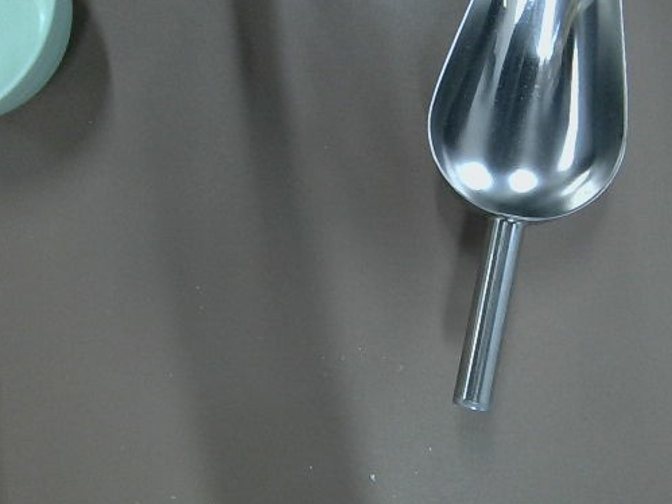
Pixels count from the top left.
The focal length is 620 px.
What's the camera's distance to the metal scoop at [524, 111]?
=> Somewhere near 32.1 centimetres.
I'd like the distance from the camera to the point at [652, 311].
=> Maybe 33.6 centimetres.
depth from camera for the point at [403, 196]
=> Roughly 35.1 centimetres.
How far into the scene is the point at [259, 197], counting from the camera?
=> Somewhere near 36.1 centimetres.
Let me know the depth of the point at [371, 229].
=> That's 35.4 centimetres.
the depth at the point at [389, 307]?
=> 35.3 centimetres, roughly.
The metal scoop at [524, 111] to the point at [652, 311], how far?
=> Looks like 13.1 centimetres.
